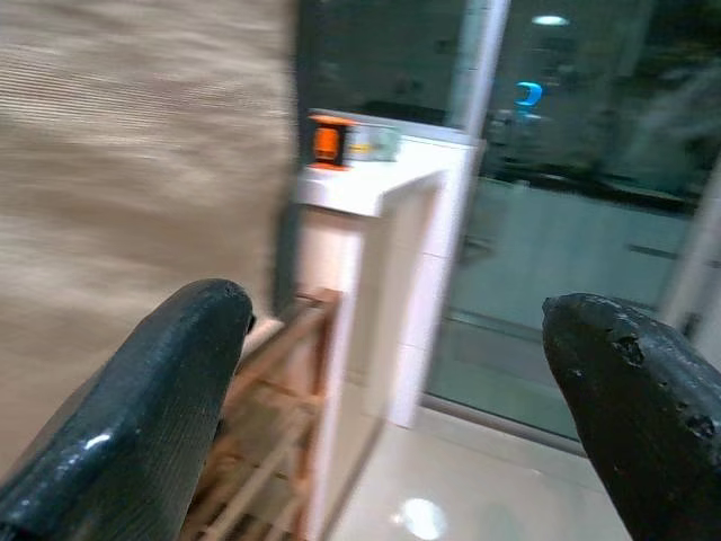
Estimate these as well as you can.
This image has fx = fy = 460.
Distance of the surface at [204, 149] from the lens? Roughly is fine. Answer: Approx. 0.35 m.
Distance of the surface at [170, 334] from the lens? Roughly is fine. Answer: Approx. 0.07 m.
Distance of the surface at [219, 344] from the lens? Roughly is fine. Answer: Approx. 0.08 m.
Distance of the surface at [589, 329] from the lens? Roughly is fine. Answer: Approx. 0.08 m.
Distance of the surface at [284, 481] from the lens? Roughly is fine. Answer: Approx. 0.76 m.
